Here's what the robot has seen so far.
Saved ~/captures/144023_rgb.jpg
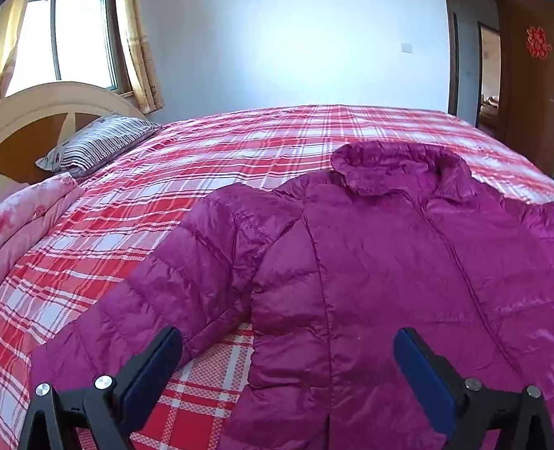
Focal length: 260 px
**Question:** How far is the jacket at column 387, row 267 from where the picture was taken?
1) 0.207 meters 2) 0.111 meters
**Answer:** 1)

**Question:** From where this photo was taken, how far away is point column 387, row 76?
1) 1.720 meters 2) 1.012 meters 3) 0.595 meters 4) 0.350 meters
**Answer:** 1)

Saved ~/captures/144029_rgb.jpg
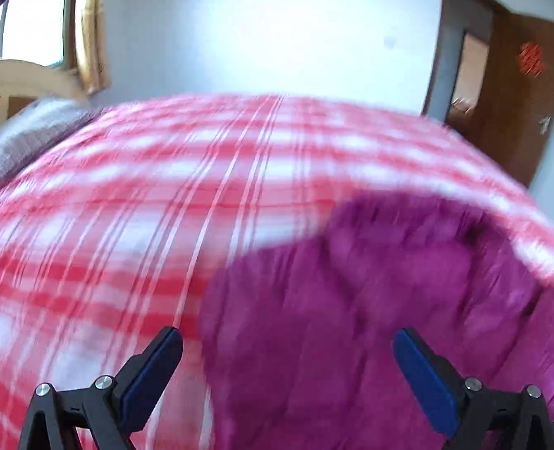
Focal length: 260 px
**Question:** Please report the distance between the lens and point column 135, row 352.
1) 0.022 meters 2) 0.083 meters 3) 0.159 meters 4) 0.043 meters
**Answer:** 3)

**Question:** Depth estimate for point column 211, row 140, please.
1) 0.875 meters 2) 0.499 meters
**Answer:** 2)

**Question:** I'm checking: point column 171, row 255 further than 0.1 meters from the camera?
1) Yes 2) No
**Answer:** 1)

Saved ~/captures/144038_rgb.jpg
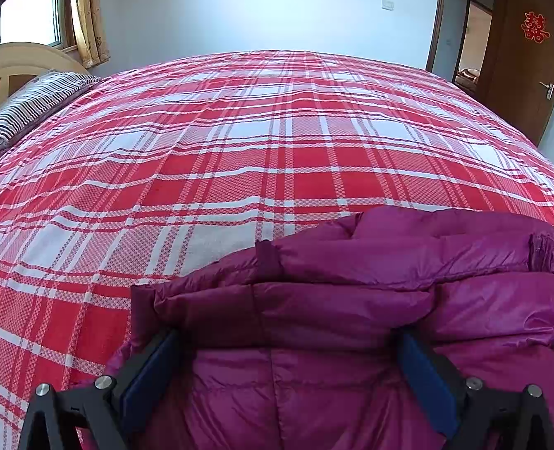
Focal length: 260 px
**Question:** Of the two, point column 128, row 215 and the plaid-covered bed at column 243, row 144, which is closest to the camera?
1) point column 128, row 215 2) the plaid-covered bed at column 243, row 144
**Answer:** 1)

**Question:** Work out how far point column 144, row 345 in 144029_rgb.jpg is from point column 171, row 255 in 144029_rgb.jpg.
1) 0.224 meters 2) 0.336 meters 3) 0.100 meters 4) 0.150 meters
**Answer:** 3)

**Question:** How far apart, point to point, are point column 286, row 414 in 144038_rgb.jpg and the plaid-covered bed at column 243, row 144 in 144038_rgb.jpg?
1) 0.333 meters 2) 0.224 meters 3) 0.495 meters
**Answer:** 2)

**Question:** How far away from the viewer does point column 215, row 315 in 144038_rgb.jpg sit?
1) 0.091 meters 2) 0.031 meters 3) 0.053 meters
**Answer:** 1)

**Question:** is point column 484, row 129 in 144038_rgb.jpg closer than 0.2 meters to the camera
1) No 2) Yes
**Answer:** 1)

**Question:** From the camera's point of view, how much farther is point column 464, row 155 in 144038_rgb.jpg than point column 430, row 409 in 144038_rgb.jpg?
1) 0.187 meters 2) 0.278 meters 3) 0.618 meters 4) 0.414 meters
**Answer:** 1)

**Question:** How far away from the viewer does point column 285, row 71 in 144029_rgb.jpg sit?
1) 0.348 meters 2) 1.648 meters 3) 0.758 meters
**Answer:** 2)

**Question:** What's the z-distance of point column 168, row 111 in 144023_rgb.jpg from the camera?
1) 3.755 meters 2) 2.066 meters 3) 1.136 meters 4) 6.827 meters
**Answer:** 2)

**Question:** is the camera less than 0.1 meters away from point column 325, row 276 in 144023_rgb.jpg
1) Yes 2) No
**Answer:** 2)

